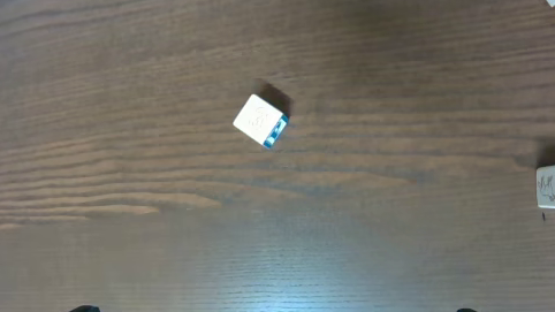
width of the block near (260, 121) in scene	0.04 m
